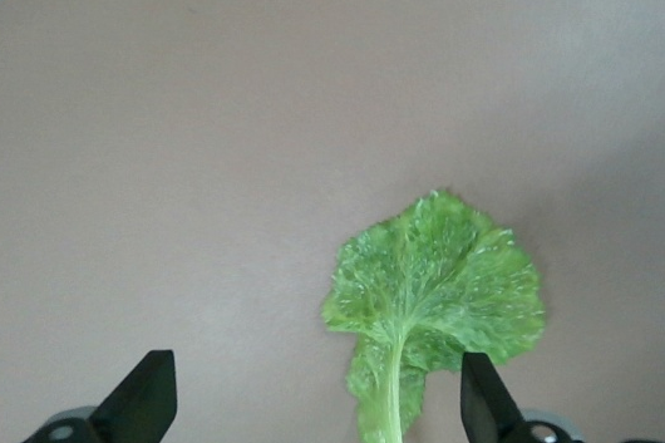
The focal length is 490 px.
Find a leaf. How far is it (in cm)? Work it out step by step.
Location: (436, 284)
Opposite edges: (350, 392), (499, 228)
Size in the image = √((499 - 350)² + (392 - 228)²) = 222 px
True size ≈ 14.0 cm
Distance from the camera = focal length × true size / size in the image = 490 × 14.0 / 222 = 30.9 cm
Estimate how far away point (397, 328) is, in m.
0.299
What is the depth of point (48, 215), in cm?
35.2
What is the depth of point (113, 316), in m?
0.342
